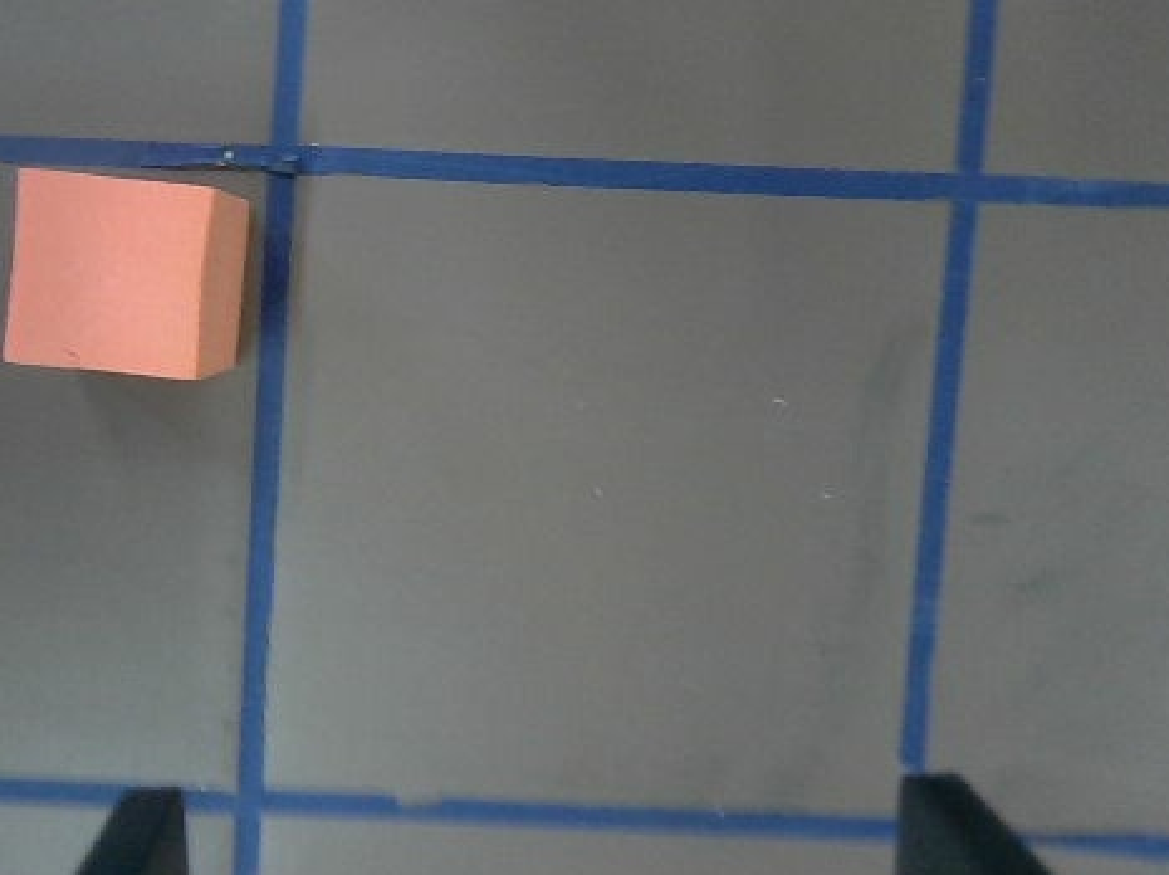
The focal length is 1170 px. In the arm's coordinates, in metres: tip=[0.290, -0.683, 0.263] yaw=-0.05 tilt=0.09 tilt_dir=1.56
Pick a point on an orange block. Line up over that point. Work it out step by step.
Orange block: at (126, 267)
Going straight down, the gripper lands at: (491, 536)
Error right in the picture ≈ -0.112 m
Error up in the picture ≈ 0.095 m
Picture right, in the arm's axes = (cos(yaw), sin(yaw)) = (cos(-0.05), sin(-0.05)) = (0.999, -0.050)
Picture up, in the arm's axes = (-sin(yaw), cos(yaw)) = (0.050, 0.999)
Move = error right × picture right + error up × picture up = -0.112 × (0.999, -0.050) + 0.095 × (0.050, 0.999) = (-0.107, 0.101) m
Target = tip + move = (0.290, -0.683) + (-0.107, 0.101) = (0.183, -0.582) m
Distance to move = √((-0.107)² + 0.101²) = 0.147 m
Lined up before the move (within 0.02 m)? 0.147 ≥ 0.02, so no
